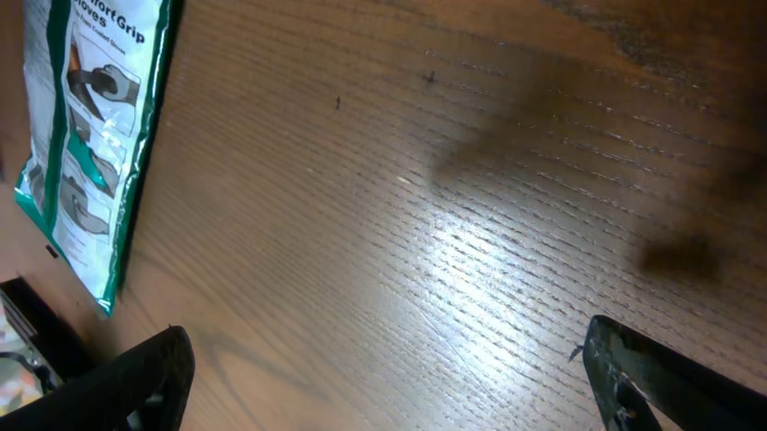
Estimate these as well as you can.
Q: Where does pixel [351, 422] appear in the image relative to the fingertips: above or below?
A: Pixel [351, 422] appears below the fingertips in the image.
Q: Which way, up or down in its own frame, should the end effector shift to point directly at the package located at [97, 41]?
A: The gripper should go up.
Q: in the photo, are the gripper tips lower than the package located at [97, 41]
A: Yes.
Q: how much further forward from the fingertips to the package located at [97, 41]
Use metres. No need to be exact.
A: 0.14 metres ahead.
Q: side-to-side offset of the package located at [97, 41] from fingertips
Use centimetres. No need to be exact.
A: Maybe 14 centimetres to the left.
